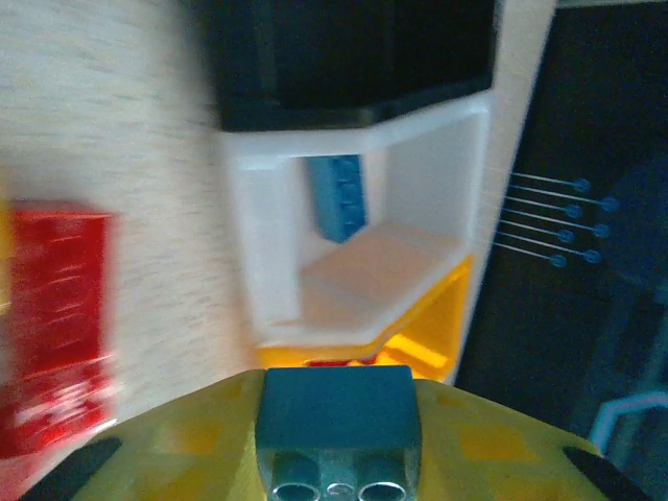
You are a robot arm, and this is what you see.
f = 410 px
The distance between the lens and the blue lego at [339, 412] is 3 inches.
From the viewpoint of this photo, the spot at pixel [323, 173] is 10 inches away.
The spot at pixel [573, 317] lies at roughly 23 inches from the camera.
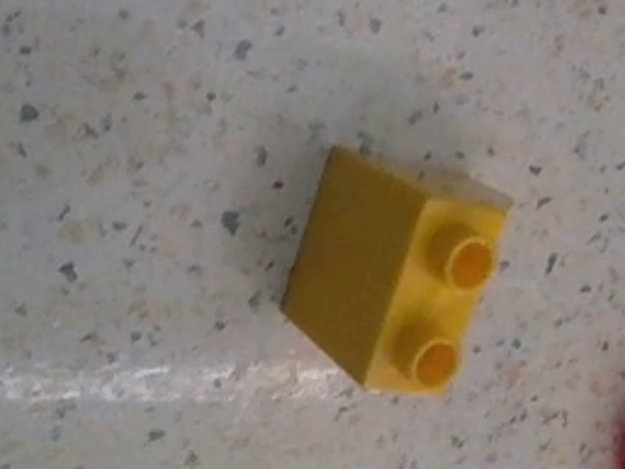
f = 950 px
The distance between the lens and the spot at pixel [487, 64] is 7 inches.
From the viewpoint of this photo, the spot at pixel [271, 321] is 7 inches away.
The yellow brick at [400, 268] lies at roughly 6 inches from the camera.
